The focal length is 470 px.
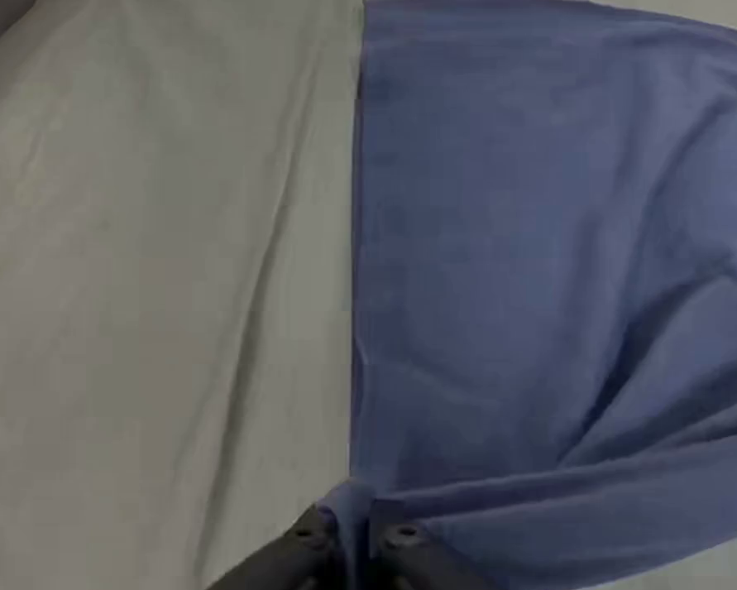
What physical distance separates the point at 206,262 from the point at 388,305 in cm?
9.5

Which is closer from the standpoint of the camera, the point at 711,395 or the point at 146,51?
the point at 711,395

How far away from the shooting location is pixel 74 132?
0.310 metres

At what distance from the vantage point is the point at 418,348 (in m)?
0.191

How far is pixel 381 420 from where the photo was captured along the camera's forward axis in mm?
176

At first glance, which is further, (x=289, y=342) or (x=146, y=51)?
(x=146, y=51)

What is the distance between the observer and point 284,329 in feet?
0.667

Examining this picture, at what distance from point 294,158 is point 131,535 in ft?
0.691

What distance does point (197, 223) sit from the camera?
0.791 feet

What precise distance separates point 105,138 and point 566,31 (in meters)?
0.358

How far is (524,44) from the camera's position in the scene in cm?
30.7

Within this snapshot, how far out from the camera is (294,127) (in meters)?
0.277

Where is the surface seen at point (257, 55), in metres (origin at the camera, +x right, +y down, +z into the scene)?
(-0.085, -0.189, 0.333)

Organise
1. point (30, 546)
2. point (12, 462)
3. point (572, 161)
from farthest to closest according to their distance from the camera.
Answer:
point (572, 161) → point (12, 462) → point (30, 546)

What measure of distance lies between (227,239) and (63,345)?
4.06 inches

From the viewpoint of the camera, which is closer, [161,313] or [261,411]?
[261,411]

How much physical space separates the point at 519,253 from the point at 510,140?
3.16 inches

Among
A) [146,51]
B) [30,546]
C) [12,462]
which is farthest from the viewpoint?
[146,51]

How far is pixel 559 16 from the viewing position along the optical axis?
1.065ft

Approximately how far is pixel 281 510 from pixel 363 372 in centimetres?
6.4

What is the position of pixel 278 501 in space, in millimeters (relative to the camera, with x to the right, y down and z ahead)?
(-34, 78, 164)

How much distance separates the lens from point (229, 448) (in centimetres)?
17.6

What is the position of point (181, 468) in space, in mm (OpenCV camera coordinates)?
(-76, 70, 172)
